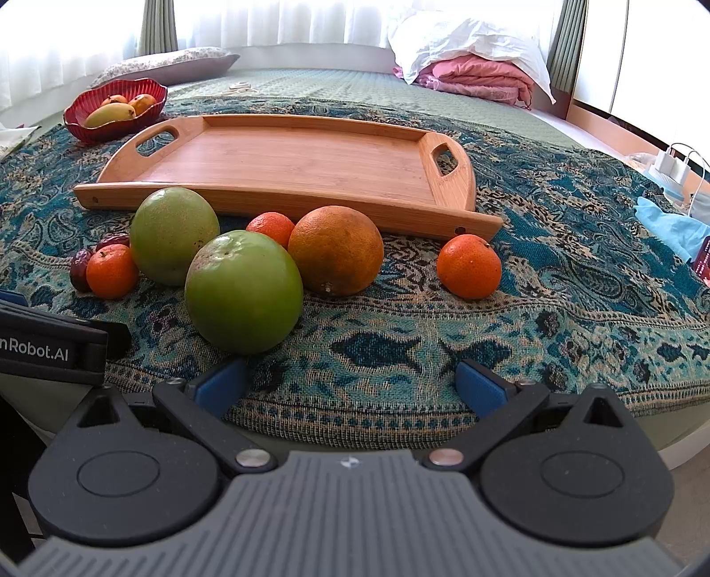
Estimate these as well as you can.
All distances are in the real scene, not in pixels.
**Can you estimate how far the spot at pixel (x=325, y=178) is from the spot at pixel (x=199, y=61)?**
That's roughly 130.2 cm.

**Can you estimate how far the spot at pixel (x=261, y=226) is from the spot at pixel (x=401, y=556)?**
That's roughly 17.8 cm.

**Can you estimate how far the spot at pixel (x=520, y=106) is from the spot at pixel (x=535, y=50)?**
That's roughly 31.8 cm.

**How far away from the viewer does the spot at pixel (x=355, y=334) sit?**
It's 16.1 cm away.

